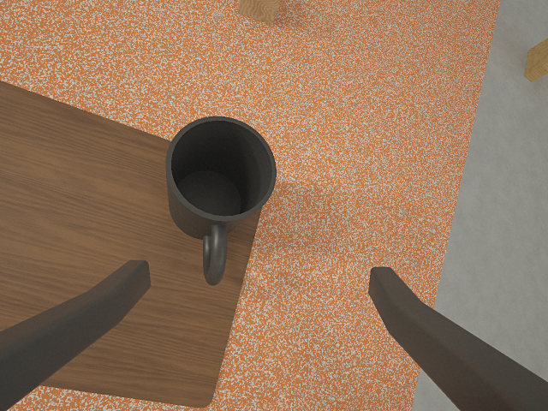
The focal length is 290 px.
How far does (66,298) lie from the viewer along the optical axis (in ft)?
0.71

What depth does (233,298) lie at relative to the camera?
253 millimetres

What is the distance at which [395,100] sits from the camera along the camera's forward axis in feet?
1.21

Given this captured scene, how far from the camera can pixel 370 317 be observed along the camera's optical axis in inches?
11.50

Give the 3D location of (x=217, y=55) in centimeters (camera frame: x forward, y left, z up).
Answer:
(30.3, 5.8, 15.5)

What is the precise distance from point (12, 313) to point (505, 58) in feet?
7.89

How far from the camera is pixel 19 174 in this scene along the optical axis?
0.736 ft

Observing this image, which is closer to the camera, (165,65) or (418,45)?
(165,65)

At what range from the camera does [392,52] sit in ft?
1.26

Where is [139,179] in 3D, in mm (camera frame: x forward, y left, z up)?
(250, 115, 22)

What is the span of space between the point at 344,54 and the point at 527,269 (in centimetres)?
164.6

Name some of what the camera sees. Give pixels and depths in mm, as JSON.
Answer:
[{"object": "mug", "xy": [217, 183], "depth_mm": 267}]

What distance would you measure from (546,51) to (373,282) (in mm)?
2408

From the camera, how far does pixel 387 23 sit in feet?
1.29

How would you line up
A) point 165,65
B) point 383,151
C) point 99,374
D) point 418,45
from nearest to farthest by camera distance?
point 99,374 → point 165,65 → point 383,151 → point 418,45

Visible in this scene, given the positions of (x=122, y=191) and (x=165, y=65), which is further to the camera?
(x=165, y=65)

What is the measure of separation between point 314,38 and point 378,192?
19.6 centimetres

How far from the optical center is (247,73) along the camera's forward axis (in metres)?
0.31
